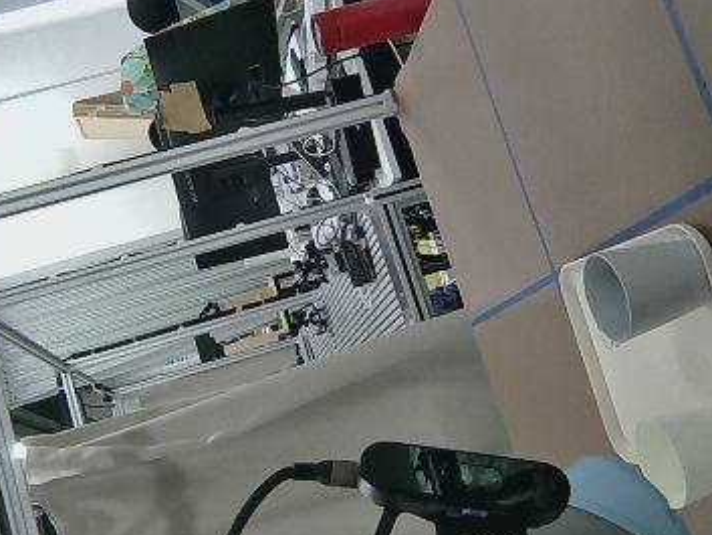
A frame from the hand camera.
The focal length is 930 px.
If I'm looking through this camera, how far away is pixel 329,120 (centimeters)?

151.8 centimeters

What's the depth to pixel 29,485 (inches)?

75.3 inches

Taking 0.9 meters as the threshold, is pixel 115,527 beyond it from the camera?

yes

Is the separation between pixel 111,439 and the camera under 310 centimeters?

yes

